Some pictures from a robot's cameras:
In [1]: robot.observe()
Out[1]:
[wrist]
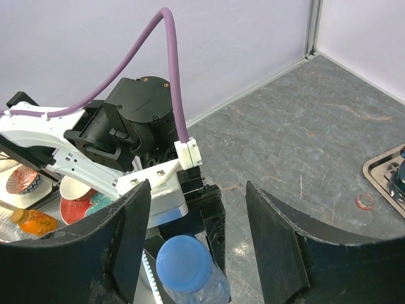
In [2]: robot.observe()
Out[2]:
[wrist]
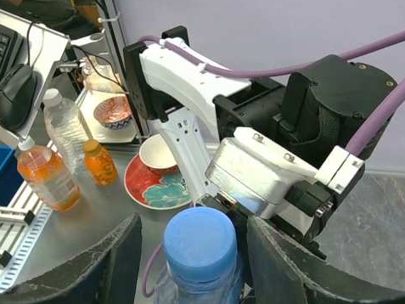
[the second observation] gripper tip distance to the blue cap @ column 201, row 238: 1.1 centimetres
